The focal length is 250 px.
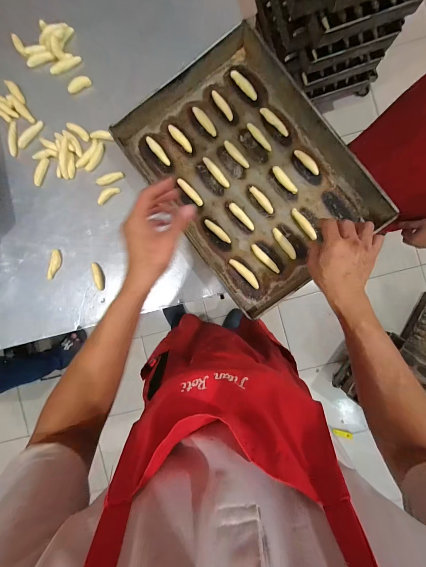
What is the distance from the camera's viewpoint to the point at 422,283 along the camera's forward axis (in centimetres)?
136.8

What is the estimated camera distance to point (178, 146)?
1.859 feet

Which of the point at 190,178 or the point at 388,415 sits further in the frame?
the point at 190,178

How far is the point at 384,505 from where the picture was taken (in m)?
0.20

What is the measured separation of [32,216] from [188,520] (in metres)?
0.68

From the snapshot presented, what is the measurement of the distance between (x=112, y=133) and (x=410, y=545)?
27.47 inches

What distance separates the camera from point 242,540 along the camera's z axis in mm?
163

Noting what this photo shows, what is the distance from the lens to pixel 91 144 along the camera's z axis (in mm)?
575

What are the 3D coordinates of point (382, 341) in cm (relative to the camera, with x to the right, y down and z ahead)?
(25.7, 8.8, 37.7)

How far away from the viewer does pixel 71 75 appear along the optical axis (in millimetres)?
582

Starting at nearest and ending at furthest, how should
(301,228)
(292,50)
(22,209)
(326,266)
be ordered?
(326,266) < (301,228) < (22,209) < (292,50)

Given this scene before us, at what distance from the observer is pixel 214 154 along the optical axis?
0.56 metres

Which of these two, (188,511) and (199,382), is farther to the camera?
(199,382)

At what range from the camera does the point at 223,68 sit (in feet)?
1.85

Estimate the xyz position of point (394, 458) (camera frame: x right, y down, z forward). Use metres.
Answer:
(0.250, 0.242, 0.343)

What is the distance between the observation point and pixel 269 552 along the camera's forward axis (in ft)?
0.52

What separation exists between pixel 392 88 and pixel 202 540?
206.7cm

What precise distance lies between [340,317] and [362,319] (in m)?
0.03

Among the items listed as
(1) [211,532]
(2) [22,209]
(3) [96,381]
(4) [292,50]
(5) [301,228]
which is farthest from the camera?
(4) [292,50]

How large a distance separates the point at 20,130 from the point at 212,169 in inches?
18.85

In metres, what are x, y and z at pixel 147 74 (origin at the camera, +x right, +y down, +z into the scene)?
(-0.157, -0.499, 0.593)

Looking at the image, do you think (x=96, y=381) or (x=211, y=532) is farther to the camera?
(x=96, y=381)

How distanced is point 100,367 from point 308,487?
0.27 metres
